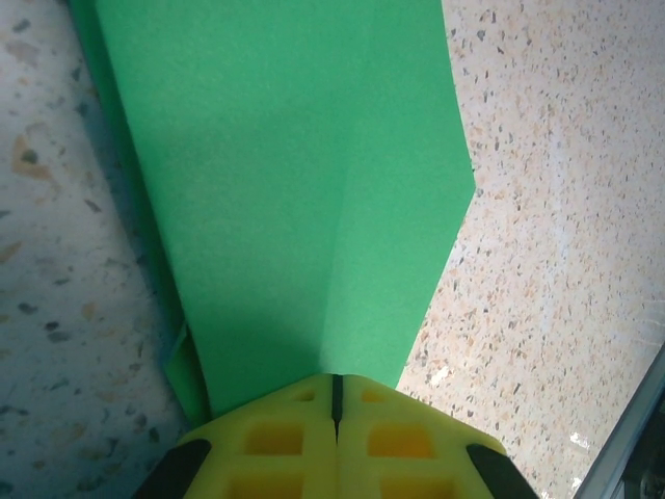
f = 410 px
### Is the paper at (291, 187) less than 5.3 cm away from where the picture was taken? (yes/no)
No.

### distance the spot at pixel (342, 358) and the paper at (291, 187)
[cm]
4.2 cm.

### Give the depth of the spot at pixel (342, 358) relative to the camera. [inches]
3.8 in.

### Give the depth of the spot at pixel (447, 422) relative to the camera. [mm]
69 mm.

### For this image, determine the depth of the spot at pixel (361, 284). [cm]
9.8 cm.

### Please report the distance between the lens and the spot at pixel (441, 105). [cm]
11.1 cm.

